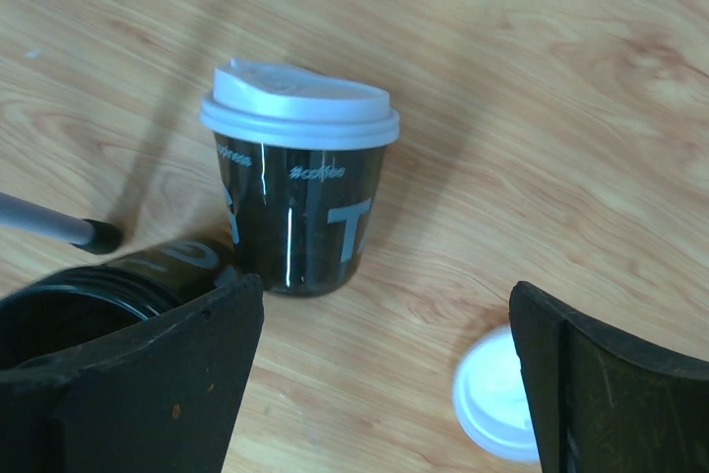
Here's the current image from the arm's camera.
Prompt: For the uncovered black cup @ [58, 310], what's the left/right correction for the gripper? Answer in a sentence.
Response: The lateral offset of the uncovered black cup @ [58, 310] from the gripper fingertips is 133mm left.

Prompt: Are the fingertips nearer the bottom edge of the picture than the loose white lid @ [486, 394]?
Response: No.

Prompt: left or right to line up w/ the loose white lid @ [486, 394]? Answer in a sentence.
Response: In the photo, the loose white lid @ [486, 394] is found to the right of the gripper.

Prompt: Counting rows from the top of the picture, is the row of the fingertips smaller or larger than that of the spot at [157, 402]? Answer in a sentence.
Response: The row number is smaller for the fingertips.

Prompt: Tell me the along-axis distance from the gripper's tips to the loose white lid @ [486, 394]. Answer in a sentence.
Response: The axial distance from the jaws to the loose white lid @ [486, 394] is 17mm.

